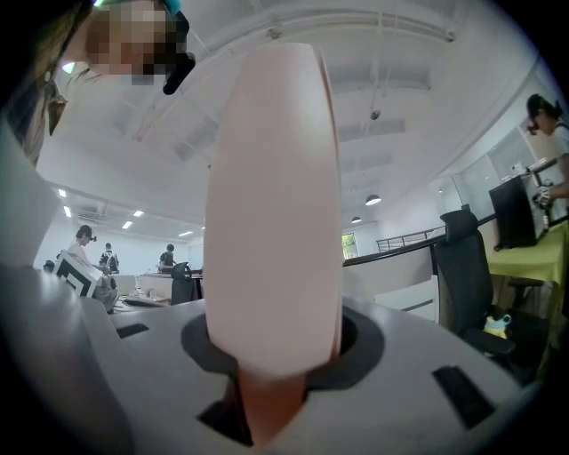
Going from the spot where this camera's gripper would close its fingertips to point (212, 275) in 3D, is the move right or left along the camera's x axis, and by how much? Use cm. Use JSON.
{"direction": "left", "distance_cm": 2.2}

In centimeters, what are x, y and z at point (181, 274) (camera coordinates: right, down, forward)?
(-88.7, 43.0, 95.0)

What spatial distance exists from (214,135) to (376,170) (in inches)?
189.03

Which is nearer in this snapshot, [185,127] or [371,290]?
[371,290]

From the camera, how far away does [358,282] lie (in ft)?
2.24

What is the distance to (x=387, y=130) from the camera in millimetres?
2447

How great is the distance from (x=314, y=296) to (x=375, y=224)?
6804 millimetres

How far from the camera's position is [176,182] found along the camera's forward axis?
8.798ft

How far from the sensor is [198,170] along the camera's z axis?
300.3 centimetres

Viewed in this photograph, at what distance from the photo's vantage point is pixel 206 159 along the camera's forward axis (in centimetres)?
278.1

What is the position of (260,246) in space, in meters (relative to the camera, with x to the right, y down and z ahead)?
(-0.009, 0.008, 0.048)

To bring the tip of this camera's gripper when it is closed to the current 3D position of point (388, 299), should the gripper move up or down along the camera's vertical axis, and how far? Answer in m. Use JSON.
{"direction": "down", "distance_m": 0.311}

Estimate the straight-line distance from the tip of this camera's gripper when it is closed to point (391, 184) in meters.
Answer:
5.61

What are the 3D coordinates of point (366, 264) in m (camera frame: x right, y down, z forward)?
(0.473, 0.232, 0.689)

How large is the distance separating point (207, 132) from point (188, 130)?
15.21 inches

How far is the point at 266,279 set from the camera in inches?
1.85

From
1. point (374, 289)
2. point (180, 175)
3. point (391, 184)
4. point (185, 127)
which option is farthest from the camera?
point (391, 184)

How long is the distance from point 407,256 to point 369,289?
30.3 cm

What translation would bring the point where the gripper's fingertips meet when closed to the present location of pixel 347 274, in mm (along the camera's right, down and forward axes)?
(367, 236, 604)

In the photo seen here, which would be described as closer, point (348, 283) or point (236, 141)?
point (236, 141)

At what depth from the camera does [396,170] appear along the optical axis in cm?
348.1

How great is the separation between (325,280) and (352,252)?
6.29 m

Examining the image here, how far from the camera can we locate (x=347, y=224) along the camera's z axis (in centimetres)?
575.6

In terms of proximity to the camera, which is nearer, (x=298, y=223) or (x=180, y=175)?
(x=298, y=223)

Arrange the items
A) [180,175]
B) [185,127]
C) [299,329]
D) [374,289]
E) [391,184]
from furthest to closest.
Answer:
[391,184] → [180,175] → [185,127] → [374,289] → [299,329]

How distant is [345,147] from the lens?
3.11 m
